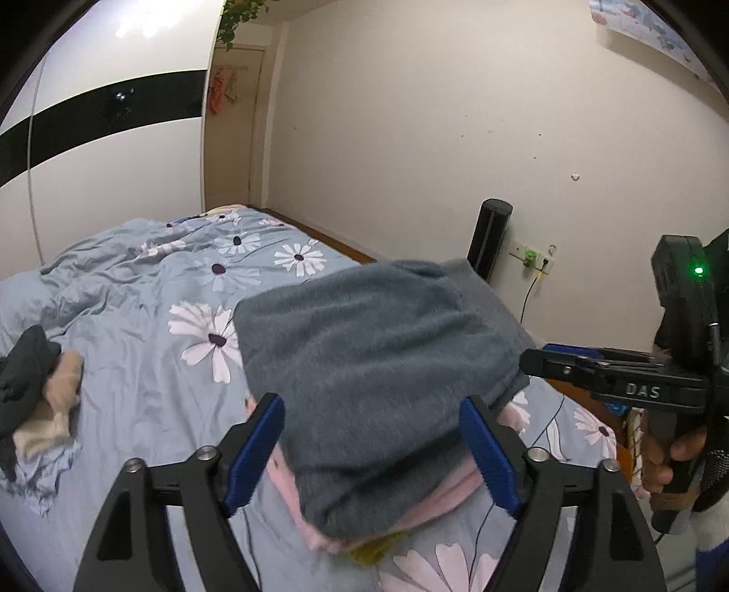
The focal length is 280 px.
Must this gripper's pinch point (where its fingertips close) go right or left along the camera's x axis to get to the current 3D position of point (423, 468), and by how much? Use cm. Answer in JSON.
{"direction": "right", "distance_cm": 3.9}

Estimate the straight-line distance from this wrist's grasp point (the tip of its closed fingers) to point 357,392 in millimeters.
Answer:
25

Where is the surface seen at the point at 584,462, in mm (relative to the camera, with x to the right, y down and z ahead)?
(398, 265, 347)

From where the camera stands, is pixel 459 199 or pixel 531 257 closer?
pixel 531 257

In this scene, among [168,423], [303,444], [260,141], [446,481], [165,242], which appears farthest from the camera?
[260,141]

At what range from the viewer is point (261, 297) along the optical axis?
0.777 ft

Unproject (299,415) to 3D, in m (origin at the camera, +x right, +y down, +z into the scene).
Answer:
(-0.036, 0.050, 0.135)

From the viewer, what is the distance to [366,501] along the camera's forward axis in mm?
138

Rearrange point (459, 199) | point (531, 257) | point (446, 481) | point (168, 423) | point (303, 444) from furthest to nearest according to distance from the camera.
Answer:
1. point (459, 199)
2. point (531, 257)
3. point (168, 423)
4. point (446, 481)
5. point (303, 444)

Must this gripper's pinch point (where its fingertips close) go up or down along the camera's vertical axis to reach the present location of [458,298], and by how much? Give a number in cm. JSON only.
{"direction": "up", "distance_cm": 5.4}

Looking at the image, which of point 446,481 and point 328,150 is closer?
point 446,481

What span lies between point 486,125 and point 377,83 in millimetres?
851

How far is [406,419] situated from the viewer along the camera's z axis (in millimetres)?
152

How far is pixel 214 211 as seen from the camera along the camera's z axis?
1034mm

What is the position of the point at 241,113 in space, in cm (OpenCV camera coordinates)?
(-134.4, -217.1, 213.1)

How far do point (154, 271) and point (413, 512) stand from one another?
79.7 centimetres

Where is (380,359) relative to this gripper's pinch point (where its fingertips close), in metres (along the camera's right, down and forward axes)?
(0.008, -0.007, 0.059)

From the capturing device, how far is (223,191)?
2553mm

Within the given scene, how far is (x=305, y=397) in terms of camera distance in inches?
5.66

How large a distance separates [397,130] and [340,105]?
1.992 feet

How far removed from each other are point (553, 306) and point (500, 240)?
1.606 feet

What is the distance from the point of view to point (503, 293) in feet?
4.819

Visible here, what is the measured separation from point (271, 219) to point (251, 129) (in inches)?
92.06

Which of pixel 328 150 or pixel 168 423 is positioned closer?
pixel 168 423

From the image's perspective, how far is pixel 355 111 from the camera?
1616mm

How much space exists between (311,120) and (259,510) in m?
2.561

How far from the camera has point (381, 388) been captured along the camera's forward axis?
0.162m
